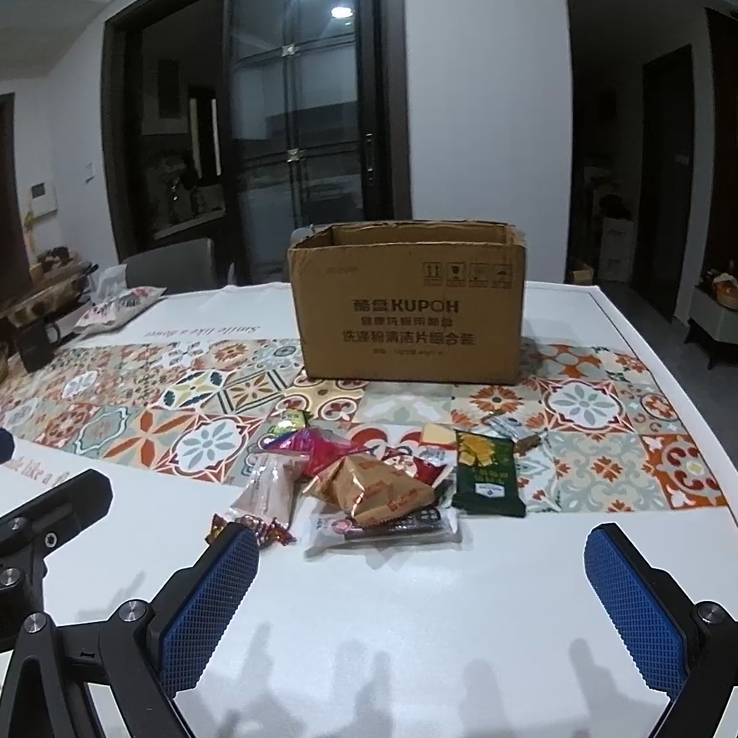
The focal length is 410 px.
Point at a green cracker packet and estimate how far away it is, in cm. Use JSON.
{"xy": [486, 470], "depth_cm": 29.6}
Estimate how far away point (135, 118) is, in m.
1.320
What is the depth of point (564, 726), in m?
0.152
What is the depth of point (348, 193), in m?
1.485
